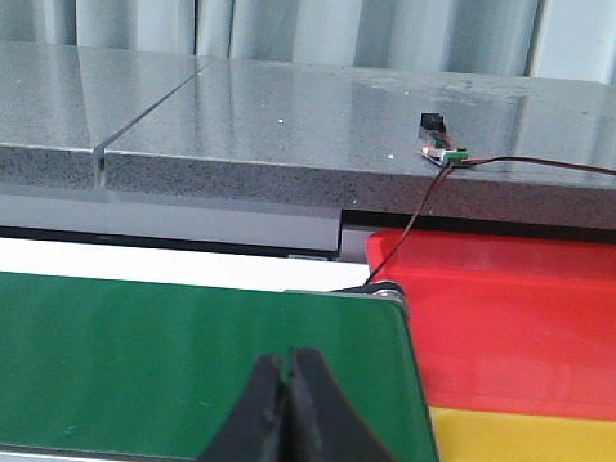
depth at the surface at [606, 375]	46.8 cm
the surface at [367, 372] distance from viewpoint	32.8 cm
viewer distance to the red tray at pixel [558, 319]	53.4 cm
